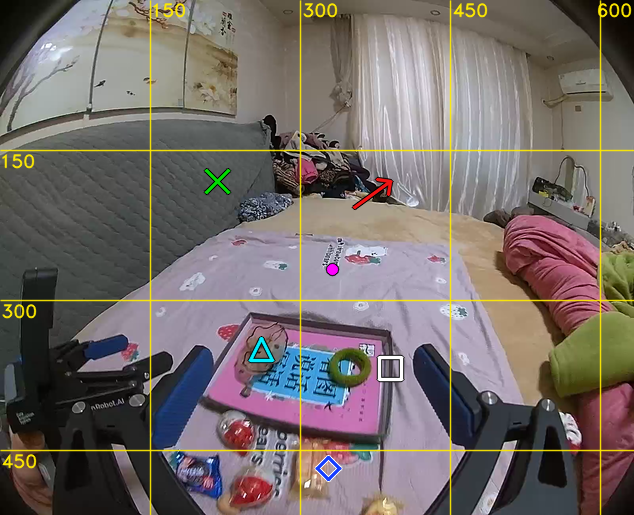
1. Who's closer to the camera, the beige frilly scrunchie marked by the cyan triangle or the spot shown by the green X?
beige frilly scrunchie marked by the cyan triangle
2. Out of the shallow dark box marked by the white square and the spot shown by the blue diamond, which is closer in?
spot shown by the blue diamond
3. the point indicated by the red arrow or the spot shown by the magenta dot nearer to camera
spot shown by the magenta dot
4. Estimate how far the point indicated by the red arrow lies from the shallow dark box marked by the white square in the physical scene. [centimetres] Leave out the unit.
225.8
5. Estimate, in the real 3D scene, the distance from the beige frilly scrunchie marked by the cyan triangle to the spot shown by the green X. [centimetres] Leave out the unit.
100.2
